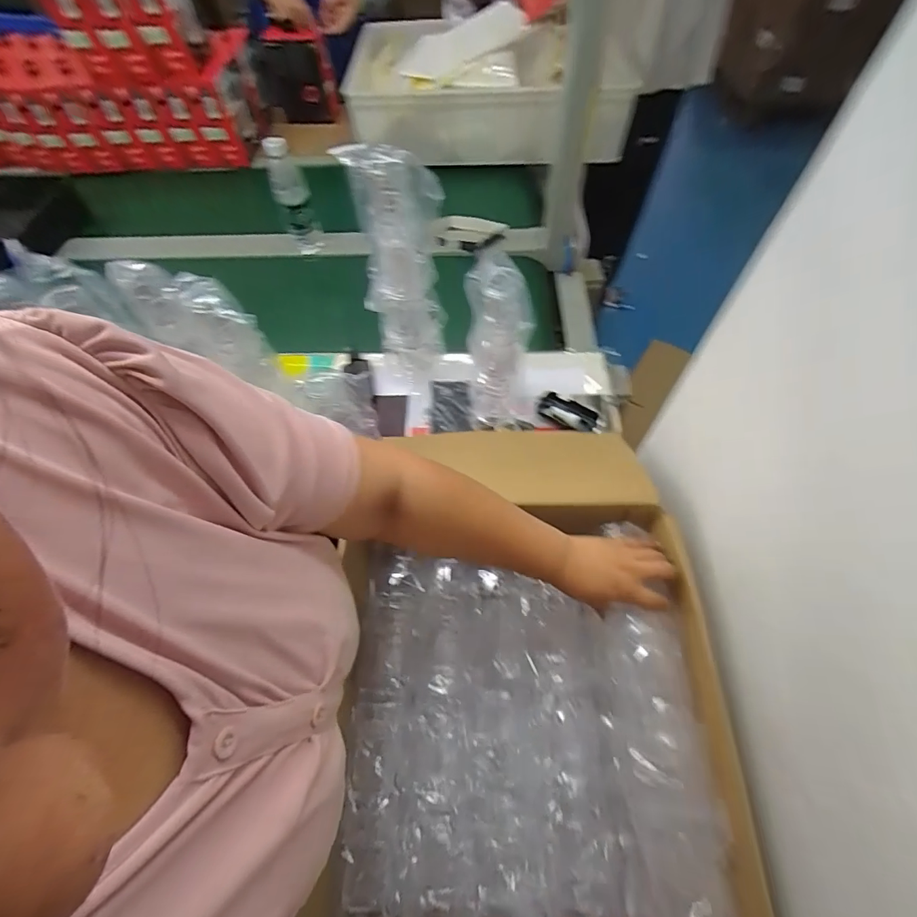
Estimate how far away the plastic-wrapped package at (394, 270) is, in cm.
68.9
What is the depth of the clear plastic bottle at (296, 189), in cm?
99.0
